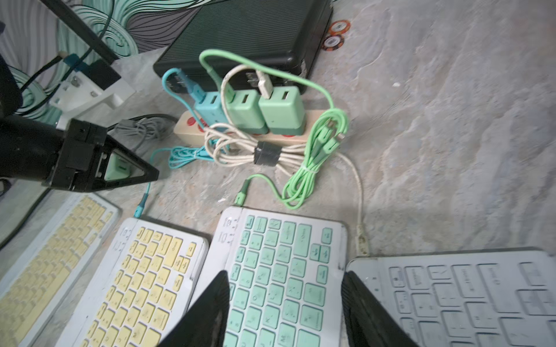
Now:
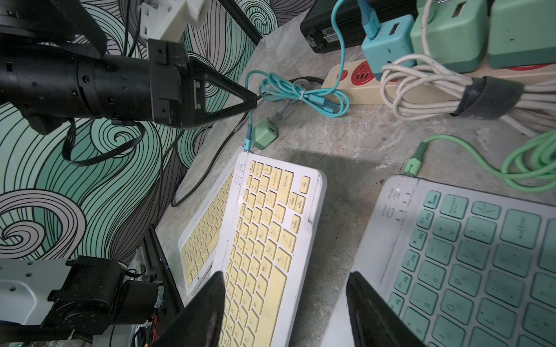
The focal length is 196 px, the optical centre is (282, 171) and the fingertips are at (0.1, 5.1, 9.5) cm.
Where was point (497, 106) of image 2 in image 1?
[271, 159]
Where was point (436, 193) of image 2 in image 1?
[252, 216]
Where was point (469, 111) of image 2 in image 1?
[260, 161]
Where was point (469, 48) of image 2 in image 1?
[256, 122]
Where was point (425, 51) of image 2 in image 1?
[229, 121]
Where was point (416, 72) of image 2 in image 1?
[224, 135]
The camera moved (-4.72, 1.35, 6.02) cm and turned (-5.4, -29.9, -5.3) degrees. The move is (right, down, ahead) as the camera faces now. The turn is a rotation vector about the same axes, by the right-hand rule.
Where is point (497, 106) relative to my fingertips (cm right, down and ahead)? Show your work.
In image 1: (271, 159)
Lens distortion: small
Corrected for the turn = (271, 159) rotated by (5.4, 29.9, 5.3) degrees = (383, 141)
Shift in x = 383 − 497 = -114 px
Pixels from centre = 383 − 282 = 101 px
Depth = (focal length × move right − pixels from centre × move ahead) / shift = (196 × (-4.72) − 101 × 6.02) / (-114) = (-925.12 − 608.02) / (-114) = -1533.14 / (-114) = 13.4 cm
Right of the camera ≈ 14.8 cm
Down from the camera ≈ -4.2 cm
From the fingertips = (right, down, depth) − fingertips = (14.8, -4.2, 13.4) − (0.1, 5.1, 9.5) = (14.7, -9.3, 3.9) cm
Between the fingers? no
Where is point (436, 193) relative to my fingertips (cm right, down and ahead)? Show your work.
In image 1: (252, 216)
Lens distortion: small
Corrected for the turn = (252, 216) rotated by (5.4, 29.9, 5.3) degrees = (354, 200)
Shift in x = 354 − 436 = -82 px
Pixels from centre = 354 − 282 = 72 px
Depth = (focal length × move right − pixels from centre × move ahead) / shift = (196 × (-4.72) − 72 × 6.02) / (-82) = (-925.12 − 433.44) / (-82) = -1358.56 / (-82) = 16.6 cm
Right of the camera ≈ 13.1 cm
Down from the camera ≈ 1.7 cm
From the fingertips = (right, down, depth) − fingertips = (13.1, 1.7, 16.6) − (0.1, 5.1, 9.5) = (13.0, -3.4, 7.1) cm
Between the fingers? no
